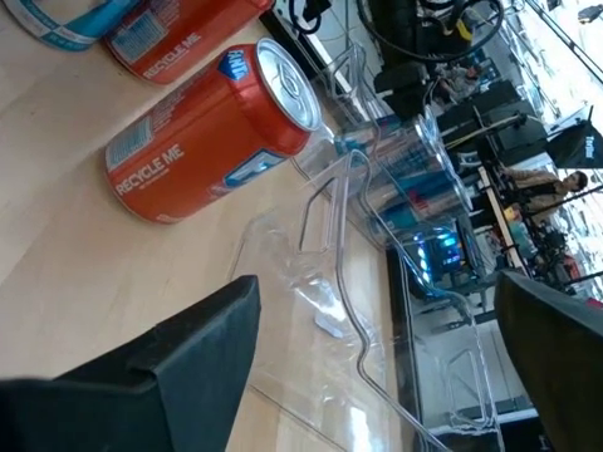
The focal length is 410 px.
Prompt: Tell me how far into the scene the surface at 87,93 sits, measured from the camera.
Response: 267 millimetres

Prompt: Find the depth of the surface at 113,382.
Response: 58 millimetres

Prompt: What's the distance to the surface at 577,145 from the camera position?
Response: 2829 millimetres

